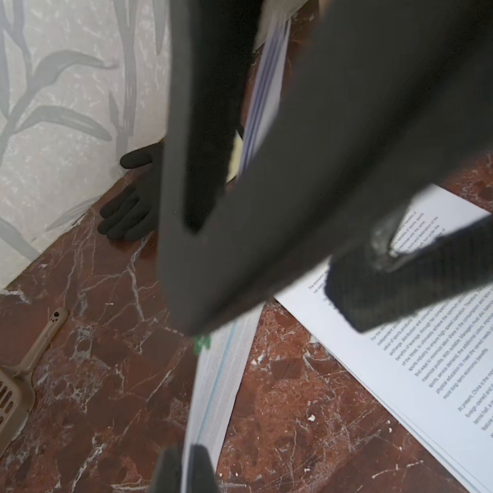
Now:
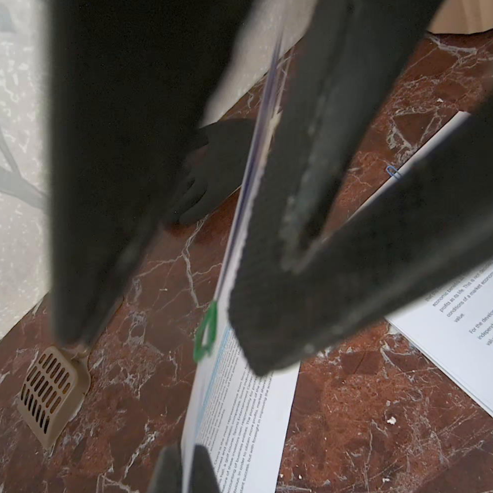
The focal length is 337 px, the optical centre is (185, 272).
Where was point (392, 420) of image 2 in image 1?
[312, 418]
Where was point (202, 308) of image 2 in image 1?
[148, 322]
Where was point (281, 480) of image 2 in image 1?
[220, 479]
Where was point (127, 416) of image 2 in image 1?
[74, 431]
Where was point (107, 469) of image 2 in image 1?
[54, 485]
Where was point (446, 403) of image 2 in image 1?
[353, 400]
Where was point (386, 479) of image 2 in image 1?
[307, 469]
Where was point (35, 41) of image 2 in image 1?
out of view
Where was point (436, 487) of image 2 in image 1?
[345, 471]
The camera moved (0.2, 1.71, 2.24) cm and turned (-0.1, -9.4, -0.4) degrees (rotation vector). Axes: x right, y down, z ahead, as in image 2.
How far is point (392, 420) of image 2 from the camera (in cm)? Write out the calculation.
Match in image 1: (312, 418)
Lens distortion: small, but non-square pixels can throw off triangulation
Depth by eye ≈ 27.6 cm
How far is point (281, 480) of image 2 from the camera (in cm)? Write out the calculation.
Match in image 1: (220, 479)
Lens distortion: small, but non-square pixels can throw off triangulation
Depth by eye ≈ 29.3 cm
